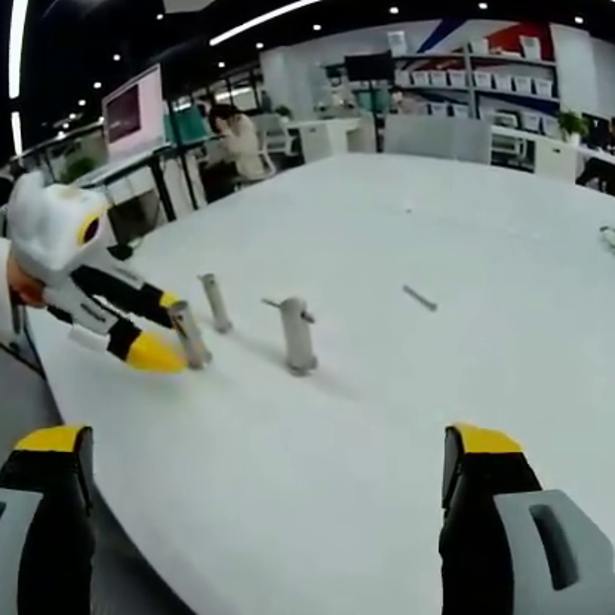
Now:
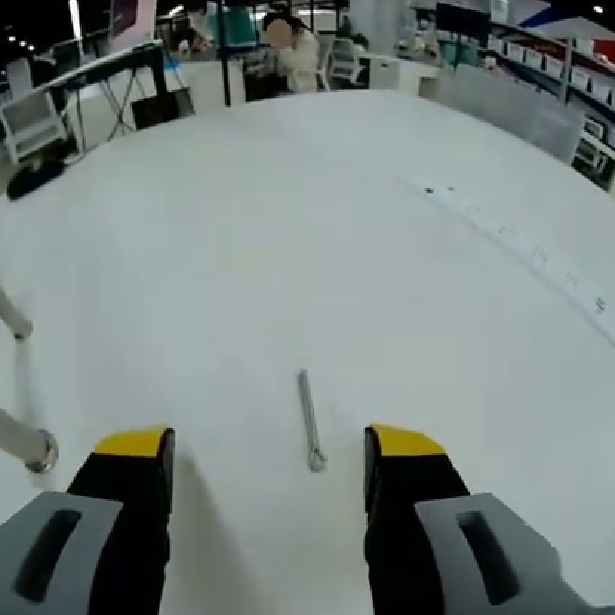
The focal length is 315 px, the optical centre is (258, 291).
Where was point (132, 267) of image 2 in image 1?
[277, 279]
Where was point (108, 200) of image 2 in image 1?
[211, 258]
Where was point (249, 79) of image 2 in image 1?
[201, 172]
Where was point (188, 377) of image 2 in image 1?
[356, 302]
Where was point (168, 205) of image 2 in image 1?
[265, 250]
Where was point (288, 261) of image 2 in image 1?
[362, 256]
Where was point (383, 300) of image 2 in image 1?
[414, 257]
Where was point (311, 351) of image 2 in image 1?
[400, 279]
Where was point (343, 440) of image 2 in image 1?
[434, 299]
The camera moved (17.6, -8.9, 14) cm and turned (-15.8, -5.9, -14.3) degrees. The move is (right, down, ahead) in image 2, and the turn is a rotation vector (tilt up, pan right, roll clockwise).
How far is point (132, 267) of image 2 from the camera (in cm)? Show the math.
Same point in image 1: (277, 279)
Lens distortion: too large to triangulate
Depth ≈ 22.8 cm
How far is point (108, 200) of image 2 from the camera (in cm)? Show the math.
Same point in image 1: (211, 258)
Lens distortion: too large to triangulate
Depth ≈ 31.6 cm
